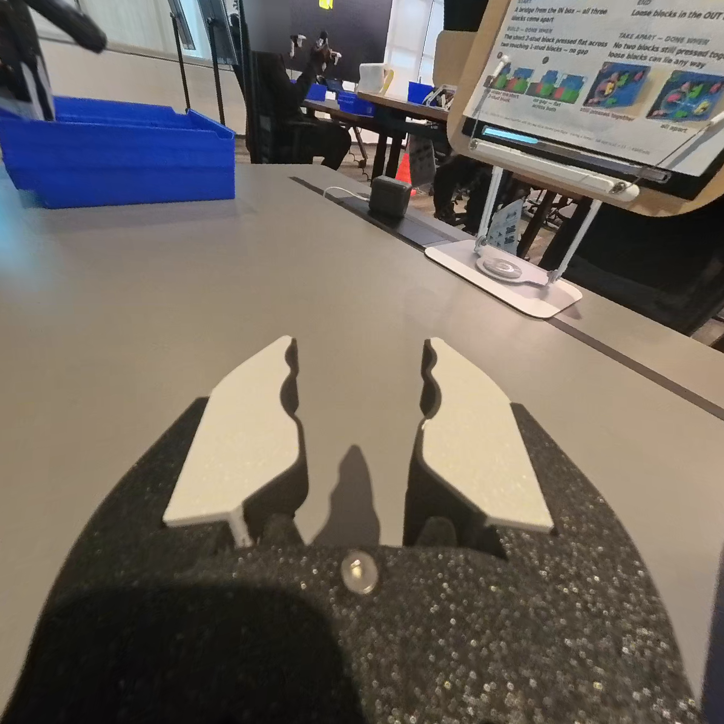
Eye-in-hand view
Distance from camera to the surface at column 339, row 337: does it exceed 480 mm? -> no
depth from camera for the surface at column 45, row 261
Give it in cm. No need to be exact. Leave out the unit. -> 33
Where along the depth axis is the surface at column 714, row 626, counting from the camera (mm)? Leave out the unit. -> 176
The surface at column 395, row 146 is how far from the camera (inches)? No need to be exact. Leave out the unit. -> 92
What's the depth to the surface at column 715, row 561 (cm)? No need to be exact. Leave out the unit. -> 20
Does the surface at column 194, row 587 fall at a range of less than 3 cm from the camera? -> no
